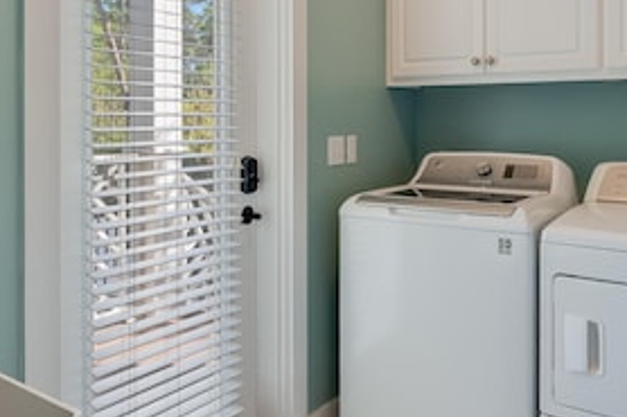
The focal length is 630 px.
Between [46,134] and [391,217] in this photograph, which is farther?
[391,217]

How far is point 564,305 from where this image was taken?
1911 millimetres

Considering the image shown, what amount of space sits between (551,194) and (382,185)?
70cm

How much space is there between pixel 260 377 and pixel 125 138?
105 cm

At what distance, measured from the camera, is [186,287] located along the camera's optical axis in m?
1.94

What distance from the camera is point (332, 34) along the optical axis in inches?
92.1

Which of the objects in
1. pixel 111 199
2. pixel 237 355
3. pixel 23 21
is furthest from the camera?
pixel 237 355

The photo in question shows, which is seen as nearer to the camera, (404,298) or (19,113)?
(19,113)

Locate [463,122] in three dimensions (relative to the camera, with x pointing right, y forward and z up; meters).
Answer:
(0.65, 2.82, 0.39)

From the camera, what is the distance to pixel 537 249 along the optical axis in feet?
6.46

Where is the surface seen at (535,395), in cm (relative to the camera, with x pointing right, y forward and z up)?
(65, 202, -54)

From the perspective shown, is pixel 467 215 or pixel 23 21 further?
pixel 467 215

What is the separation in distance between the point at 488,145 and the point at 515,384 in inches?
43.8

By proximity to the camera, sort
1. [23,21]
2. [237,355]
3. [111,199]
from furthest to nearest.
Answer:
1. [237,355]
2. [111,199]
3. [23,21]

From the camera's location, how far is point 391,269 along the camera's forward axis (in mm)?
2199

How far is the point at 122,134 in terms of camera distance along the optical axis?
1709 millimetres

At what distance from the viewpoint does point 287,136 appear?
2.16 m

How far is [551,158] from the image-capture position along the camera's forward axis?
8.00 ft

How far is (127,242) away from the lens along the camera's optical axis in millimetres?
1743

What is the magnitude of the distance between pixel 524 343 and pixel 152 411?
1106 mm

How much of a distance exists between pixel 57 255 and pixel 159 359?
511mm

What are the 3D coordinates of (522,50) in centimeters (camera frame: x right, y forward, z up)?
(76, 234, 59)

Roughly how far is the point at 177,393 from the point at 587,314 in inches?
47.3
